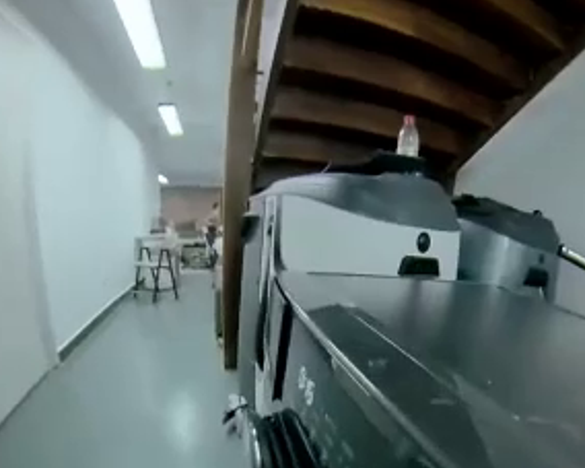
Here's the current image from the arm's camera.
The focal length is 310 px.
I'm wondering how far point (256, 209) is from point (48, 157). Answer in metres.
roughly 1.826 m
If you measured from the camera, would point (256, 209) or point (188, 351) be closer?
The nearer one is point (256, 209).
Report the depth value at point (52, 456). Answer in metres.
It's roughly 0.892 m from the lens.
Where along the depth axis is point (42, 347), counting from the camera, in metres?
Point (42, 347) sits about 1.595 m away.
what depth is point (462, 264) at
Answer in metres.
Close to 1.114 m.
